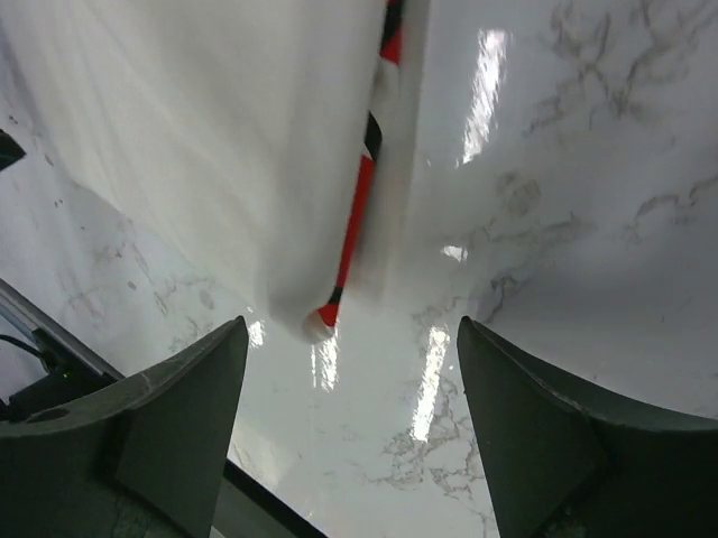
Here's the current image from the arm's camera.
- I need to know if pixel <99, 487> is closer than 9 cm to the camera. Return a boolean.
= True
- What's the camera's distance to pixel <542, 135> in cm? Number only.
= 11.5
- Which is farther out, pixel <468, 270> or pixel <641, 223>?
= pixel <468, 270>
- Depth reading at pixel <657, 138> in cm? Number only.
= 10.1
